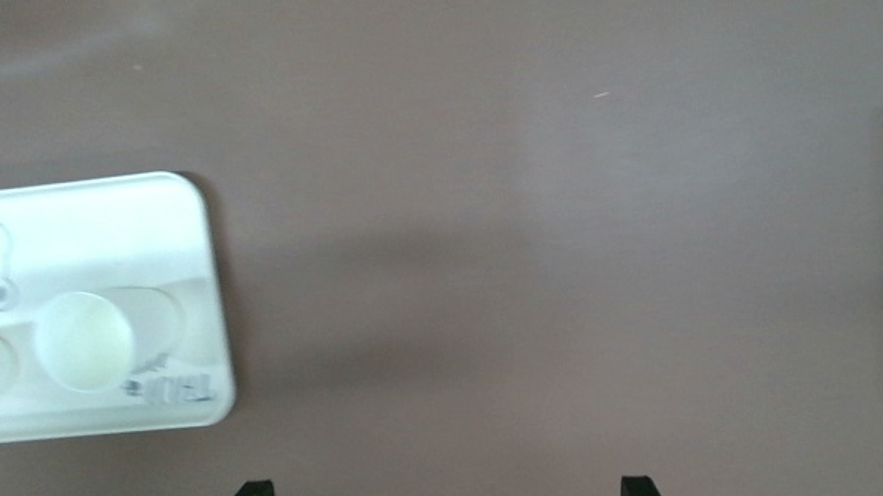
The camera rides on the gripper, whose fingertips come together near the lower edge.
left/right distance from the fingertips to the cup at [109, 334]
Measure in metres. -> Left 0.284 metres
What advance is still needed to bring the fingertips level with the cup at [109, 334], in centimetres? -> 29.6 centimetres
